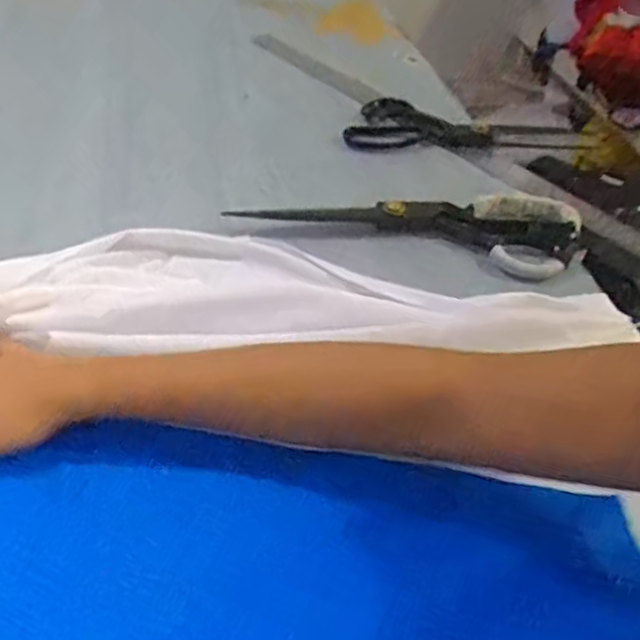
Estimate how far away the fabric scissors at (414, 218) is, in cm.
56.5
